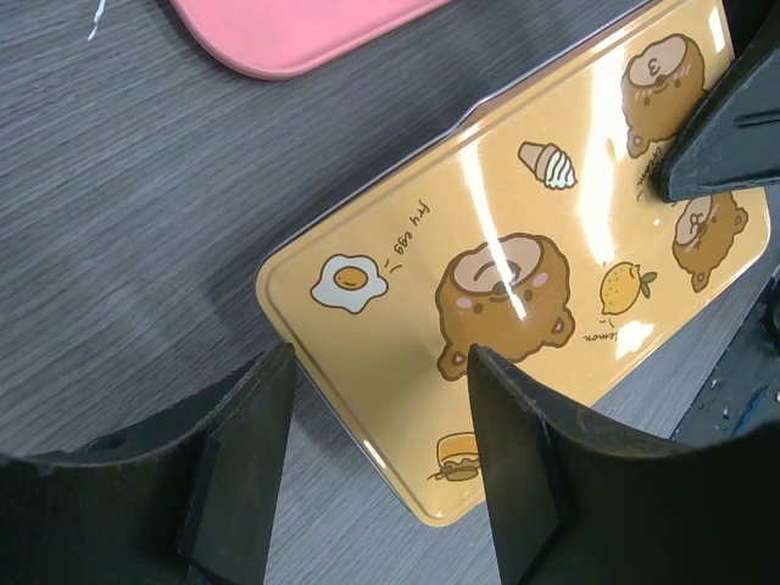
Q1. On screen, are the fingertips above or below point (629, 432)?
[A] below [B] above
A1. [B] above

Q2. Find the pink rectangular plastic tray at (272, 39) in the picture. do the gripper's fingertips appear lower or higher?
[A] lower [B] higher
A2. [A] lower

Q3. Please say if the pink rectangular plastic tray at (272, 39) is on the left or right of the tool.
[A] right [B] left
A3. [B] left

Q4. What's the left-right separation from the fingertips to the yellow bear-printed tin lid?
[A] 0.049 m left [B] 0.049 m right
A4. [B] 0.049 m right

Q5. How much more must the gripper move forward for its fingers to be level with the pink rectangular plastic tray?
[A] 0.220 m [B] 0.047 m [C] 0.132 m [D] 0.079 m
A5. [C] 0.132 m

